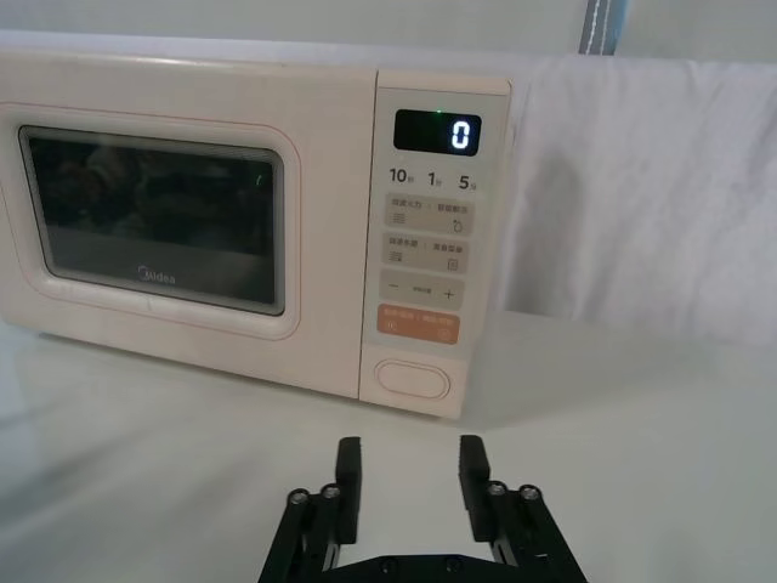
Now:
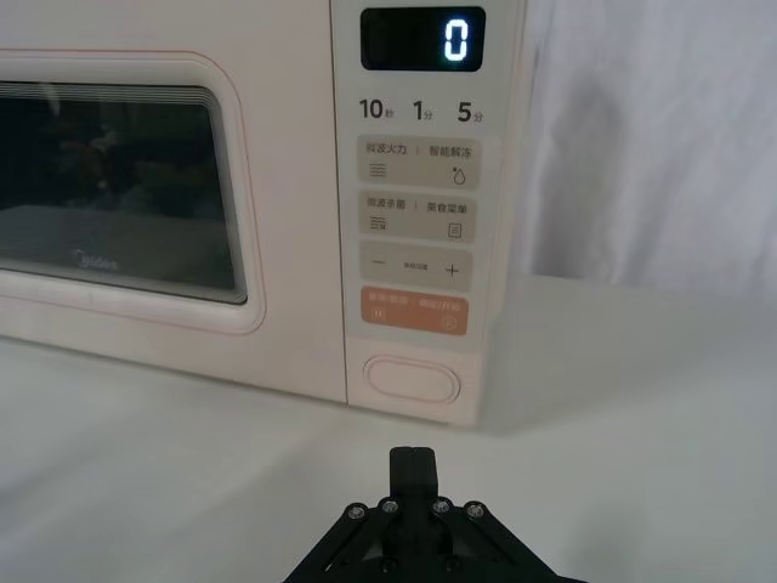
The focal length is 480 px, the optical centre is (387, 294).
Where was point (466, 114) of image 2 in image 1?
[465, 184]
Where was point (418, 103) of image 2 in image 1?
[431, 174]
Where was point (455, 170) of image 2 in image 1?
[455, 222]
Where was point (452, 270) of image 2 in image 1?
[449, 294]
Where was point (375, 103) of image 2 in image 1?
[401, 172]
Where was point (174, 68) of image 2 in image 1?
[252, 136]
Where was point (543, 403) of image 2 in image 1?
[512, 408]
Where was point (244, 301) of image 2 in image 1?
[281, 313]
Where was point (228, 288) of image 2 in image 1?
[268, 302]
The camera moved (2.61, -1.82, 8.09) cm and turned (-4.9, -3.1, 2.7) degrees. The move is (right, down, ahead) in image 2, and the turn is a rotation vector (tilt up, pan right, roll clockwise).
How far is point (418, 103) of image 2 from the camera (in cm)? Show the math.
Same point in image 1: (431, 174)
Lens distortion: small
With the camera's turn undone = (431, 174) rotated by (4.9, 3.1, -2.7) degrees = (452, 126)
Disparity in x = 452 − 418 = 34 px
Pixels from centre = 452 − 387 = 65 px
Depth = (focal length × move right − pixels from centre × move ahead) / disparity = (480 × 2.61 − 65 × 8.09) / 34 = (1252.8 − 525.85) / 34 = 726.95 / 34 = 21.4 cm
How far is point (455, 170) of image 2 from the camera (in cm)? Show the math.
Same point in image 1: (455, 222)
Lens distortion: small
With the camera's turn undone = (455, 222) rotated by (4.9, 3.1, -2.7) degrees = (479, 175)
Disparity in x = 479 − 455 = 24 px
Pixels from centre = 479 − 387 = 92 px
Depth = (focal length × move right − pixels from centre × move ahead) / disparity = (480 × 2.61 − 92 × 8.09) / 24 = (1252.8 − 744.28) / 24 = 508.52 / 24 = 21.2 cm
